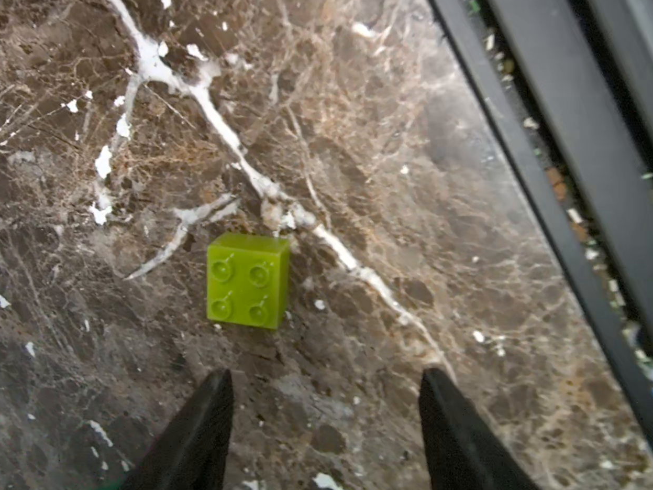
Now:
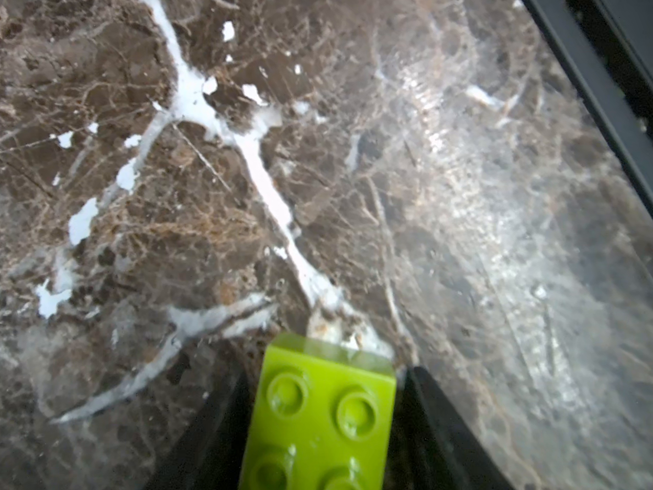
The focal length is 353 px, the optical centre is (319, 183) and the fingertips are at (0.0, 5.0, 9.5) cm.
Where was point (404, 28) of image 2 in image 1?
out of view
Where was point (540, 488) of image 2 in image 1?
[402, 278]
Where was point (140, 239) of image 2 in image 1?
[144, 169]
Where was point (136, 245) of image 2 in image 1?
[143, 173]
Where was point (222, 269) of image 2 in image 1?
[201, 181]
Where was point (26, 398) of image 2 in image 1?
[105, 269]
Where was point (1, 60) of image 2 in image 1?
[4, 49]
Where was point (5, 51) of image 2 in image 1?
[3, 41]
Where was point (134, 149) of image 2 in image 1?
[122, 106]
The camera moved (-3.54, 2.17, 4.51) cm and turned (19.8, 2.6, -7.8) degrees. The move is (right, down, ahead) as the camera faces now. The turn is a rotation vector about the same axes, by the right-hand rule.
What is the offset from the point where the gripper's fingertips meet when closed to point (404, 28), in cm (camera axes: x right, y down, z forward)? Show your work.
In image 1: out of view, so can't triangulate
Estimated depth: about 11.7 cm
Right of the camera: about 2.8 cm
Down from the camera: about -4.8 cm
From the fingertips = (right, down, depth) - fingertips = (2.8, -4.8, 11.7) - (0.0, 5.0, 9.5) = (2.8, -9.8, 2.2) cm
Between the fingers? no
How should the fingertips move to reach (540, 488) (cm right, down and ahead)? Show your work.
In image 1: (402, 278)
Lens distortion: small
Corrected for the turn = (402, 278) rotated by (-19.8, -2.6, 7.8) degrees = (373, 439)
Disparity in x = 373 - 540 = -167 px
Pixels from centre = 373 - 319 = 54 px
Depth = (focal length * move right - pixels from centre * move ahead) / disparity = (353 * (-3.54) - 54 * 4.51) / (-167) = (-1249.62 - 243.54) / (-167) = -1493.16 / (-167) = 8.9 cm
Right of the camera: about 5.6 cm
Down from the camera: about 7.2 cm
From the fingertips = (right, down, depth) - fingertips = (5.6, 7.2, 8.9) - (0.0, 5.0, 9.5) = (5.6, 2.2, -0.6) cm
Between the fingers? no
